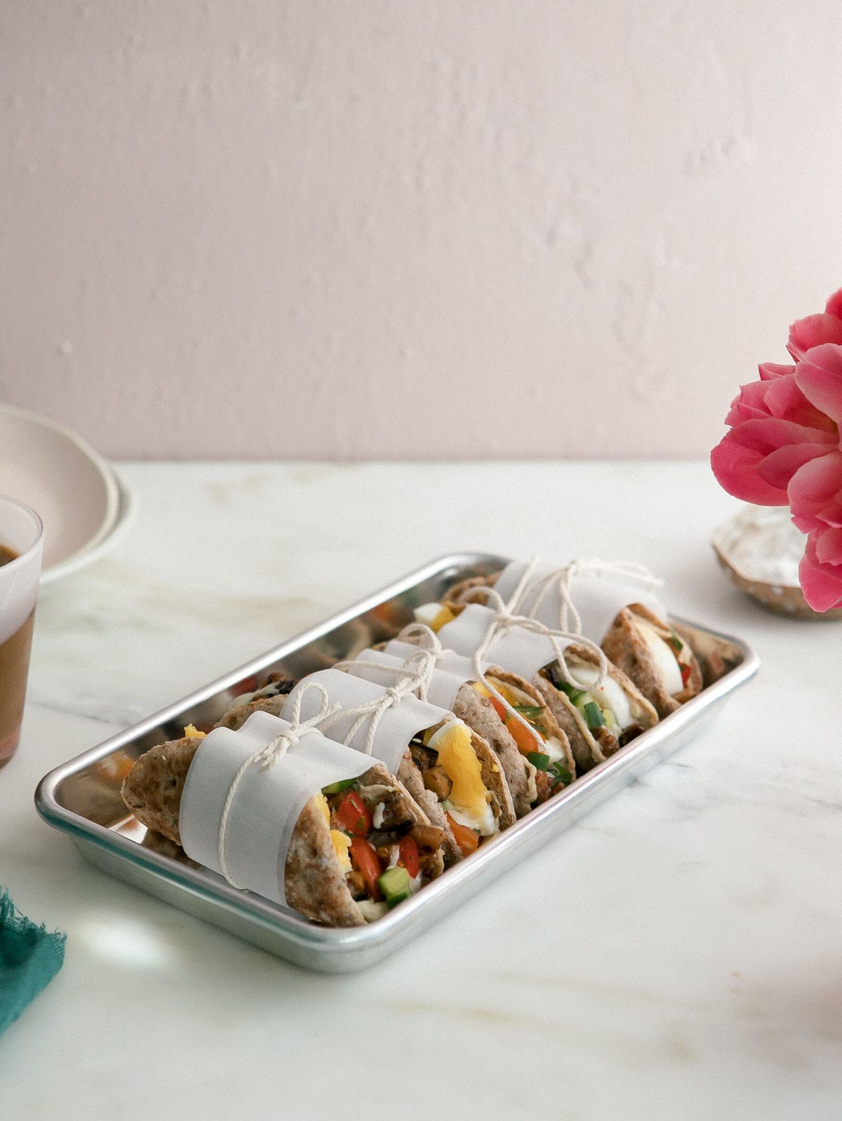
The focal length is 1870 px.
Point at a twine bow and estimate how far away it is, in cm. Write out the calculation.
Pixel: (274, 755)
Endpoints: (219, 866), (321, 686)
Size in the image = sqrt((321 - 219)**2 + (866 - 686)**2) = 207 px
Actual size ~ 7.9 cm
Depth = focal length * actual size / size in the image = 1870 * 7.9 / 207 = 71.4 cm
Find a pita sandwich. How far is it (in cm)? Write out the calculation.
Pixel: (318, 840)
Endpoints: (125, 779), (440, 873)
Size in the image = sqrt((440 - 125)**2 + (873 - 779)**2) = 329 px
Actual size ~ 12.4 cm
Depth = focal length * actual size / size in the image = 1870 * 12.4 / 329 = 70.5 cm
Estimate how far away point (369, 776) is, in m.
0.71
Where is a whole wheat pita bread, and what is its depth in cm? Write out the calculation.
Pixel: (305, 842)
Endpoints: (128, 775), (440, 869)
Size in the image = sqrt((440 - 128)**2 + (869 - 775)**2) = 326 px
Actual size ~ 12.0 cm
Depth = focal length * actual size / size in the image = 1870 * 12.0 / 326 = 68.8 cm
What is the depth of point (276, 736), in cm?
72.8
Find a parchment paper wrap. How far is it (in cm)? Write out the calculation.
Pixel: (257, 797)
Endpoints: (203, 862), (317, 699)
Size in the image = sqrt((317 - 203)**2 + (862 - 699)**2) = 199 px
Actual size ~ 7.5 cm
Depth = focal length * actual size / size in the image = 1870 * 7.5 / 199 = 70.5 cm
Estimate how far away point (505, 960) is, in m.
0.71
